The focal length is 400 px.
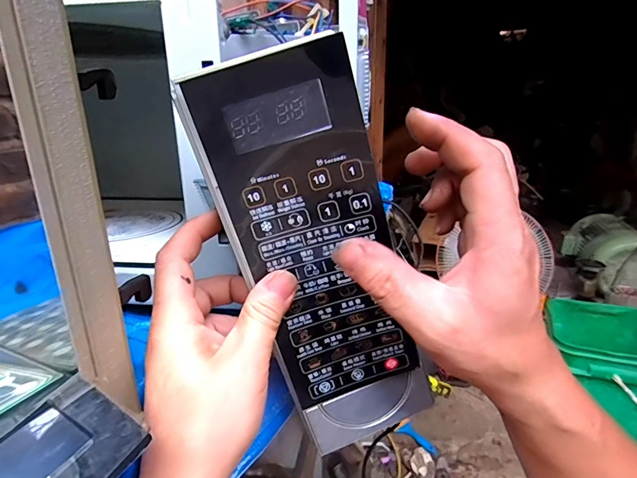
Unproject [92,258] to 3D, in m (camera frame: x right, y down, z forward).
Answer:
(-0.103, 0.009, 0.183)

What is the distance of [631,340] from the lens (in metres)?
1.273

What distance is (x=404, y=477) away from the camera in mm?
1152

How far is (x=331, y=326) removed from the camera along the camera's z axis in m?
0.255

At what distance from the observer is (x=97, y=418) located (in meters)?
0.168

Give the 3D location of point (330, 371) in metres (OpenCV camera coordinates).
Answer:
(0.008, 0.087, 0.264)

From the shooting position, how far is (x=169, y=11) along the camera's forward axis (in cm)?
27.0

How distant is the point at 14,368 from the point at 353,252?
179 millimetres

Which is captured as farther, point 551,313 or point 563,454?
point 551,313

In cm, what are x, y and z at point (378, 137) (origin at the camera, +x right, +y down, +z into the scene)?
(26.3, -44.3, 175.4)

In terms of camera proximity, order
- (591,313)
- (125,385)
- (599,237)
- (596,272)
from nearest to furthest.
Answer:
(125,385) → (591,313) → (596,272) → (599,237)

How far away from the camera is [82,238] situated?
177 mm

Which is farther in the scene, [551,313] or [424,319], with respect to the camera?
[551,313]

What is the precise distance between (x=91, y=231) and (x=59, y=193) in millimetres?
22

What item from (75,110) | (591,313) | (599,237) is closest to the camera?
(75,110)

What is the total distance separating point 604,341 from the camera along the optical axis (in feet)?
4.353

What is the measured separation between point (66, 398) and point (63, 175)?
9.4cm

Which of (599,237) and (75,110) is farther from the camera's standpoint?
(599,237)

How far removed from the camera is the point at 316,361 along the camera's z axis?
260 millimetres

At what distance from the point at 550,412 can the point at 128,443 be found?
0.199 m

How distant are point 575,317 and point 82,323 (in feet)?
5.006

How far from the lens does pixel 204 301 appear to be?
0.857ft

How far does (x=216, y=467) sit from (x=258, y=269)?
4.04 inches
